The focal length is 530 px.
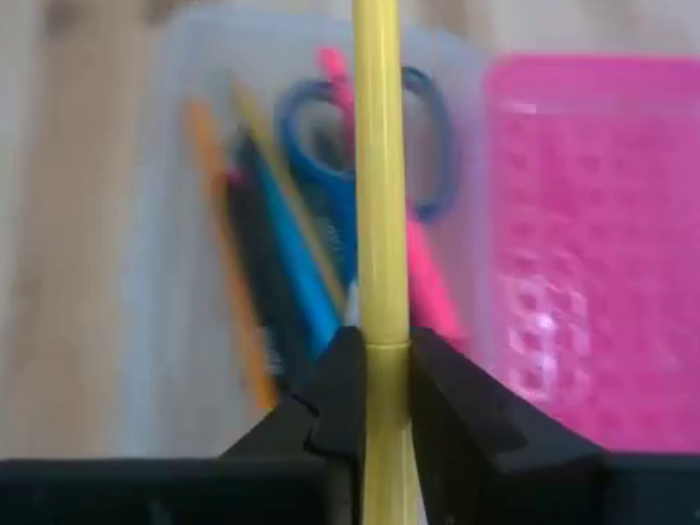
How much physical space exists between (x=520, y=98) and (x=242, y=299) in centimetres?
16.3

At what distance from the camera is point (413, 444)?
87 millimetres

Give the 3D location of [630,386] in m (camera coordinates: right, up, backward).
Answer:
(0.124, -0.055, -0.237)

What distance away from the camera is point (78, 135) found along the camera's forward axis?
220mm

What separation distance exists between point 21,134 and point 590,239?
0.257 meters

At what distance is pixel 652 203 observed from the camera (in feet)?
0.852

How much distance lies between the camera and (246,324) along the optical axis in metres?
0.207

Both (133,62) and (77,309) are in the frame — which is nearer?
(77,309)

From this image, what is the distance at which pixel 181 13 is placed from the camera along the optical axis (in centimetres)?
24.3

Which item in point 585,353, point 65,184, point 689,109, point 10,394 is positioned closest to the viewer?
point 10,394

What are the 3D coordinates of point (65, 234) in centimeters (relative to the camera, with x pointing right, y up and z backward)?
(-11.6, 1.1, -21.0)

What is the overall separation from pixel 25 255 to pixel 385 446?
0.178 meters

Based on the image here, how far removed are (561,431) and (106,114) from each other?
22.3 cm

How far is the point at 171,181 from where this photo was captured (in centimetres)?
22.4

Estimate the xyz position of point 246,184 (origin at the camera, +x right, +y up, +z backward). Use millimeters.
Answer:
(-43, 32, -215)

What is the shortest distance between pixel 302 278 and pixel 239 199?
0.043 meters

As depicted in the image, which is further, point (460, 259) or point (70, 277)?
point (460, 259)

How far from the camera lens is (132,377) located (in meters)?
0.203

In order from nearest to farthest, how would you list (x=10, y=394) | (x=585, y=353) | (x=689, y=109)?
(x=10, y=394), (x=585, y=353), (x=689, y=109)

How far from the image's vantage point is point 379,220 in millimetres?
100

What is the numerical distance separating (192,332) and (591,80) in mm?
215

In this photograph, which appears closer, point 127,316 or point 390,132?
point 390,132

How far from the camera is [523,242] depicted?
0.805 feet
